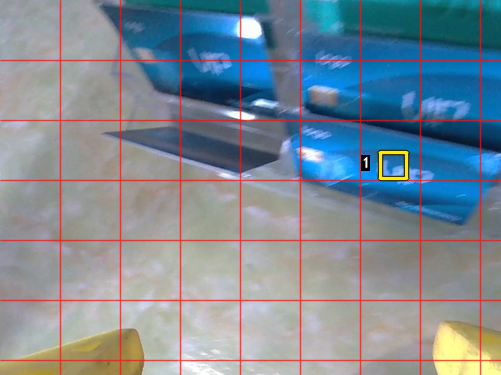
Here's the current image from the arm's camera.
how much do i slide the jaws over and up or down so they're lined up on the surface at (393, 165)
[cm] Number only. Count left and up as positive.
(-4.5, 2.9)

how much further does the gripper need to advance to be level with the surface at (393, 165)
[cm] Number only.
6.8

